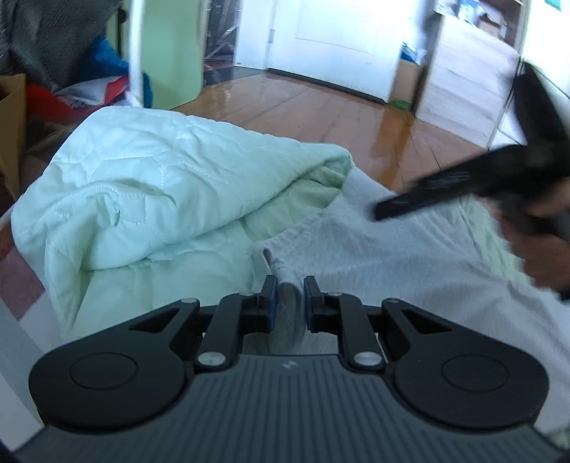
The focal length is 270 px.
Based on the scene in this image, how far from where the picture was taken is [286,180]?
0.313 meters

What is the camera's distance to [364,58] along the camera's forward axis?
44.29 inches

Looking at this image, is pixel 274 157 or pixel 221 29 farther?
pixel 221 29

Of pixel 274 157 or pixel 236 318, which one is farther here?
pixel 274 157

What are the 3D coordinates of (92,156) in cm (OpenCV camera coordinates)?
(-20.5, -7.4, 21.5)

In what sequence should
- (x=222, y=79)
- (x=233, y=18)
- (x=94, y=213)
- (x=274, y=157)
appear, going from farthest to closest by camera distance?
(x=233, y=18)
(x=222, y=79)
(x=274, y=157)
(x=94, y=213)

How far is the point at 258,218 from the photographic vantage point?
0.279 metres

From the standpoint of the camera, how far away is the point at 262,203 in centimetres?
28.7

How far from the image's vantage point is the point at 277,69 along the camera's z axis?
4.498 feet

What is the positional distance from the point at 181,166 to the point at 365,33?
1.331 metres

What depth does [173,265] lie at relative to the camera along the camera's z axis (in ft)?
0.685

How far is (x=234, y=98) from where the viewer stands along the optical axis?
809 mm

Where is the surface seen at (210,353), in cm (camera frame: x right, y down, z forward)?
(-2.1, 3.4, 6.4)

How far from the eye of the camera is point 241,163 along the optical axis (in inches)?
11.73

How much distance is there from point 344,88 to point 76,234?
1.369 meters

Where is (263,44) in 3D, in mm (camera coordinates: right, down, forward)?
(-153, -1103, 1329)

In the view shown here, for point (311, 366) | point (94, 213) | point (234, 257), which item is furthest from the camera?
point (234, 257)

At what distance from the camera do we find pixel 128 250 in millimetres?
191

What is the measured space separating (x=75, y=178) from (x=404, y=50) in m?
1.476

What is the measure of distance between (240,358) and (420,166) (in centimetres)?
68.5

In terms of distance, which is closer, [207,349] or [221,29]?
[207,349]

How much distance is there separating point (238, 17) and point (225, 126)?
5.201 feet

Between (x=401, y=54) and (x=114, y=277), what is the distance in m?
1.483
